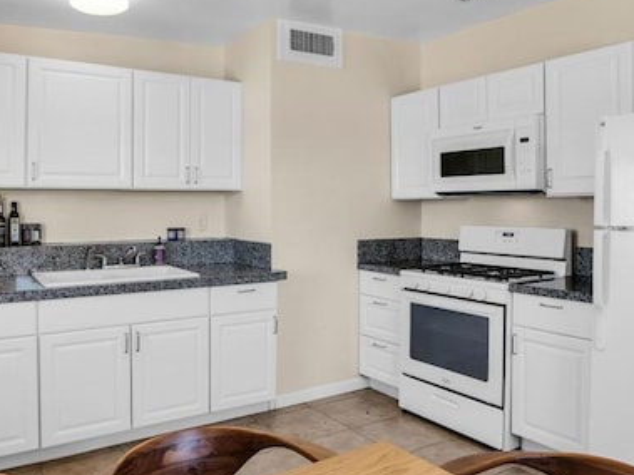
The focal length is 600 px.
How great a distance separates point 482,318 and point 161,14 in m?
2.53

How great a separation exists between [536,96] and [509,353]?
4.54 feet

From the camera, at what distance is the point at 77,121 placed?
3.41 metres

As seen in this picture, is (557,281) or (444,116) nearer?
(557,281)

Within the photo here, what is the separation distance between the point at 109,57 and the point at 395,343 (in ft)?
8.64

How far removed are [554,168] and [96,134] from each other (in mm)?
2581

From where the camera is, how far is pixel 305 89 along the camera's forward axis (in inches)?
152

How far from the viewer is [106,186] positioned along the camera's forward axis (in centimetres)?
354

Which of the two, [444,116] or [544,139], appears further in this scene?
[444,116]

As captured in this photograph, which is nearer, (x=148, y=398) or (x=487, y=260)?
(x=148, y=398)

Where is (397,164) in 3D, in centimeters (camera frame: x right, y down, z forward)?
(56, -51, 423)

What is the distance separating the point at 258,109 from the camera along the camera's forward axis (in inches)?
151

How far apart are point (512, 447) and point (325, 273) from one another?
1.53 metres

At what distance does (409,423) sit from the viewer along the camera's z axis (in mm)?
3597

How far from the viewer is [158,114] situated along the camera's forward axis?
144 inches

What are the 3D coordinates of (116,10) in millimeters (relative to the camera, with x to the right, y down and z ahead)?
(-1066, -1202, 3099)

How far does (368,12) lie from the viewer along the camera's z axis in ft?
12.0

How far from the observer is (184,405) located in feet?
11.1

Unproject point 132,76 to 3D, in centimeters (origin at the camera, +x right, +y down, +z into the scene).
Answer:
(-112, -98, 357)

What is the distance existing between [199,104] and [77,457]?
86.3 inches

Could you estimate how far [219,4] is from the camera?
3.38 m
